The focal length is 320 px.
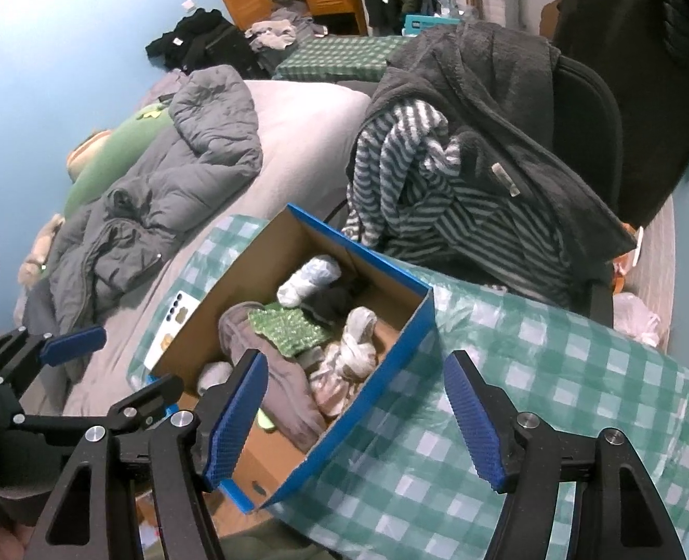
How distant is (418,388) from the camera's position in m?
0.377

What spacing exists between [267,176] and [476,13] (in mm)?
1793

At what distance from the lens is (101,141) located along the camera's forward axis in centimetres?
125.0

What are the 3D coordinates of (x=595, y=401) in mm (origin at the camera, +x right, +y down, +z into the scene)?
(318, 159, 295)

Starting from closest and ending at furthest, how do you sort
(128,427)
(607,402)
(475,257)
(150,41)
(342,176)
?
(128,427)
(607,402)
(475,257)
(342,176)
(150,41)

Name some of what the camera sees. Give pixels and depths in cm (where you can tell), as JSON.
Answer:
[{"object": "blue-edged cardboard box", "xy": [385, 375]}, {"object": "green checked table", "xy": [525, 406]}, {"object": "grey padded pouch", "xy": [287, 386], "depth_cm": 33.8}]

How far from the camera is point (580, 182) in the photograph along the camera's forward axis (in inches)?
14.10

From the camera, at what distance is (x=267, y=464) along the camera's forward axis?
379mm

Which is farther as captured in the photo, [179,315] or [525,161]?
[179,315]

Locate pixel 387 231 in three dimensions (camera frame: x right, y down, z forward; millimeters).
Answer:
(87, -98, 640)

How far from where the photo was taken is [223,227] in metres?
0.591

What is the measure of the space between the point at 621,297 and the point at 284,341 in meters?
0.831

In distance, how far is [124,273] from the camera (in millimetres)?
860

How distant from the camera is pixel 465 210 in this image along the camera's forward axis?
1.836 feet

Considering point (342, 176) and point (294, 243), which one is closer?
point (294, 243)

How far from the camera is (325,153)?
106.9cm

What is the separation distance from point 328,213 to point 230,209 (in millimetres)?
487

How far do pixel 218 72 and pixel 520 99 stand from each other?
1329 mm
